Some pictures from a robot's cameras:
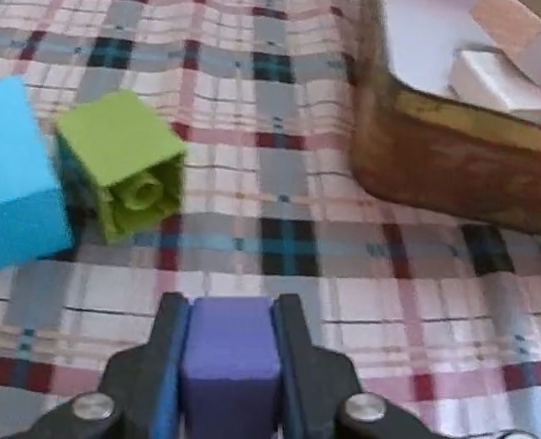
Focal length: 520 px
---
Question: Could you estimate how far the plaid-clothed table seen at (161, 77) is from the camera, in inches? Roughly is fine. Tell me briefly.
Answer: Roughly 9 inches from the viewpoint.

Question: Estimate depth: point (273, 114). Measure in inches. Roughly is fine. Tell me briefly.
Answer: 9 inches.

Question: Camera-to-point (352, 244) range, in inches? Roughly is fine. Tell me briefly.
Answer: Maybe 7 inches.

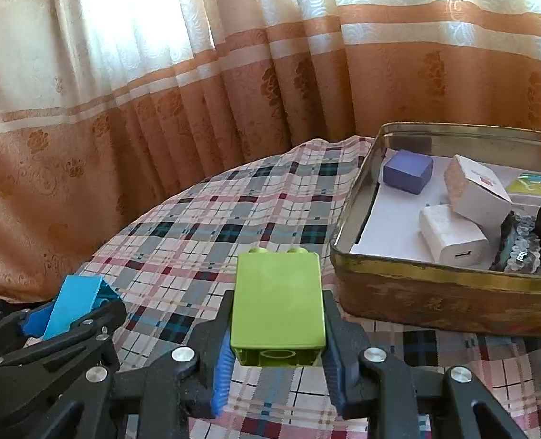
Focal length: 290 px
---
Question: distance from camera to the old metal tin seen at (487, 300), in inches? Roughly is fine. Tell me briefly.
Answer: Roughly 4 inches.

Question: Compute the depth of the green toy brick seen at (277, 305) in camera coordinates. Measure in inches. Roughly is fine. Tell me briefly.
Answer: 4 inches.

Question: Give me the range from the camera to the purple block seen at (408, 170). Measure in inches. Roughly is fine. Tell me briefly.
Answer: Roughly 9 inches from the viewpoint.

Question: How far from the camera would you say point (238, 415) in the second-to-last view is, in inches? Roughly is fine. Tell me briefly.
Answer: The camera is 4 inches from point (238, 415) in the second-to-last view.

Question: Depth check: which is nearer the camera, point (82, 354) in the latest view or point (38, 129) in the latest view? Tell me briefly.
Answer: I'd say point (82, 354) in the latest view.

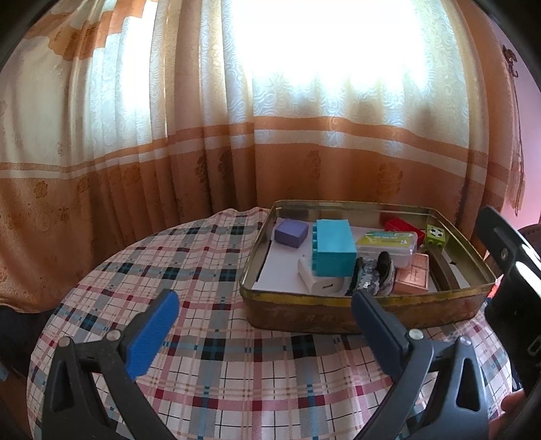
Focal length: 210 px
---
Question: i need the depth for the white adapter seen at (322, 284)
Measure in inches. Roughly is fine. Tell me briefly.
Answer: The camera is 8 inches from the white adapter seen at (322, 284).

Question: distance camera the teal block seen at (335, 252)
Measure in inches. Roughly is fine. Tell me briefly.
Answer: Roughly 7 inches.

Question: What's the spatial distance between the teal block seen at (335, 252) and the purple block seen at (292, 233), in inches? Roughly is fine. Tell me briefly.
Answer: Estimated: 4 inches.

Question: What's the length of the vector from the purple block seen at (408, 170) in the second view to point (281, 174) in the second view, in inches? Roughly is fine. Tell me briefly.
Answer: About 6 inches.

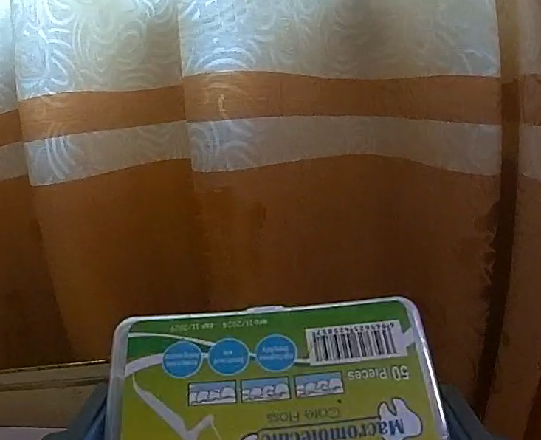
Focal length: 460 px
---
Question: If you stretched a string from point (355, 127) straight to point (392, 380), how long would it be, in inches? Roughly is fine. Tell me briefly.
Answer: It comes to 12 inches.

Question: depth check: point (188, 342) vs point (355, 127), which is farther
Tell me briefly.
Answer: Point (355, 127) is further.

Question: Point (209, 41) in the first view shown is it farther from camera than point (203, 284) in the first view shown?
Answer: yes

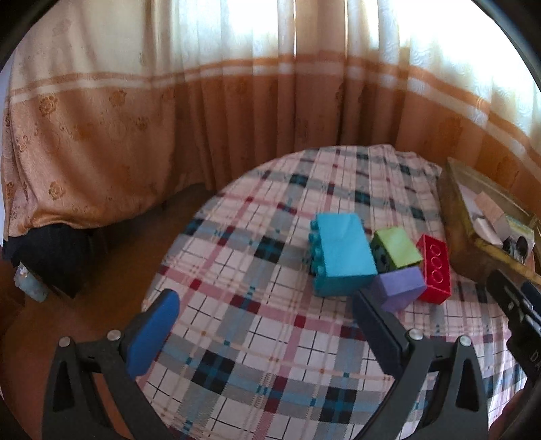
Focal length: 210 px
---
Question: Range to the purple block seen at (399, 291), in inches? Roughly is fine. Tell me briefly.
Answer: I'd estimate 4 inches.

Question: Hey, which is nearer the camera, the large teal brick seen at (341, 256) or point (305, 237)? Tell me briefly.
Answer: the large teal brick seen at (341, 256)

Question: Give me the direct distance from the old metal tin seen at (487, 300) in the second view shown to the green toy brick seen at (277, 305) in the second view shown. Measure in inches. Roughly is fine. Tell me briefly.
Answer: 4 inches or so.

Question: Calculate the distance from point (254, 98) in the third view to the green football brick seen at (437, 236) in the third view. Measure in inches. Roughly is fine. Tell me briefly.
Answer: About 17 inches.

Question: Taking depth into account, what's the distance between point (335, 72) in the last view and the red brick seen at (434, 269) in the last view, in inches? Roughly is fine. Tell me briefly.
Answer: Straight line: 19 inches.

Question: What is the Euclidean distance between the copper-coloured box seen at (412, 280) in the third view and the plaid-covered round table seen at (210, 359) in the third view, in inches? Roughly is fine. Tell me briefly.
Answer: approx 9 inches

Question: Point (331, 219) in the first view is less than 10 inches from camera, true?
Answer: yes

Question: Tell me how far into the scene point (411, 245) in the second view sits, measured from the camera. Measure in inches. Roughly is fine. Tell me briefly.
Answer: 8 inches.

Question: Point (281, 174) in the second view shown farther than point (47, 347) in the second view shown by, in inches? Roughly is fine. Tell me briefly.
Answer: Close to 9 inches.

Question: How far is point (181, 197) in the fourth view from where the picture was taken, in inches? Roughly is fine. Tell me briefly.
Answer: Approximately 15 inches.

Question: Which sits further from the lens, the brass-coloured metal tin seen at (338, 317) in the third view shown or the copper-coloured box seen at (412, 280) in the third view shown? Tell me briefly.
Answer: I'd go with the copper-coloured box.

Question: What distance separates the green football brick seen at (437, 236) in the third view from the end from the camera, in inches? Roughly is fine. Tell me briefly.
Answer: About 9 inches from the camera.

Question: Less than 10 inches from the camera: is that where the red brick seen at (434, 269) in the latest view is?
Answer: yes

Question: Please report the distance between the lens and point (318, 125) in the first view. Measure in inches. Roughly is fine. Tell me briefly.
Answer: Around 9 inches.

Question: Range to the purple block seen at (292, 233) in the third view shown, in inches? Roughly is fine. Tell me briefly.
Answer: 11 inches or so.

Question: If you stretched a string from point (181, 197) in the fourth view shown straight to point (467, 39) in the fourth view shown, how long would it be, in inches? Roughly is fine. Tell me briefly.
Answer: That's roughly 10 inches.

